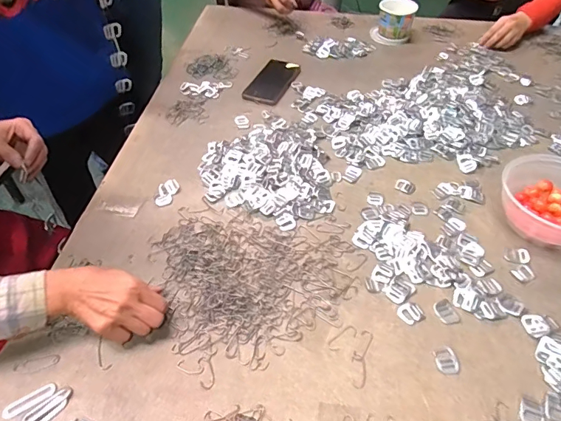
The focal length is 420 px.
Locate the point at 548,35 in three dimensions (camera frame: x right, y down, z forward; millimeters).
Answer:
(747, -488, 1169)

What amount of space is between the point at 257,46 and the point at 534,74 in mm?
687

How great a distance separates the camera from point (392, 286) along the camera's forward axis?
1.910 ft

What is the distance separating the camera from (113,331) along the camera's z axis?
1.613 feet

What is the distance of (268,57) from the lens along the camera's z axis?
1.061 meters

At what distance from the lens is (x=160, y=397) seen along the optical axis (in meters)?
0.483

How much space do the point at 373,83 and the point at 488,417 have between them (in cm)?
72.8

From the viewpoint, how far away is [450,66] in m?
1.032

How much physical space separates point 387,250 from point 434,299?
0.095 m

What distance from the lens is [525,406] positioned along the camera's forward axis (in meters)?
0.477

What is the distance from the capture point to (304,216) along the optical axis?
67.4 centimetres

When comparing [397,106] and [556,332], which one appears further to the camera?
[397,106]

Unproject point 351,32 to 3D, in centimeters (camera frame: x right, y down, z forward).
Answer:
(19.7, -49.3, 116.2)

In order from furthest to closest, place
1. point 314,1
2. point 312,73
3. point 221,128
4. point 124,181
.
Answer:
point 314,1
point 312,73
point 221,128
point 124,181

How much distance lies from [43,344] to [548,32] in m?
1.410

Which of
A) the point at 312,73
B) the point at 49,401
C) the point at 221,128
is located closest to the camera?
the point at 49,401

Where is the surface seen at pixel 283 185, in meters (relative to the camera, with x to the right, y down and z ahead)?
(0.004, -0.043, 0.707)

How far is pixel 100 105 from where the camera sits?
101.7cm

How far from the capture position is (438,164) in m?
0.771

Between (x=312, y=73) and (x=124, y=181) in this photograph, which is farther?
(x=312, y=73)

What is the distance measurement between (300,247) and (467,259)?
0.807 feet

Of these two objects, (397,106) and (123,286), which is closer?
(123,286)

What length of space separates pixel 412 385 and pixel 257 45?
91.3 centimetres
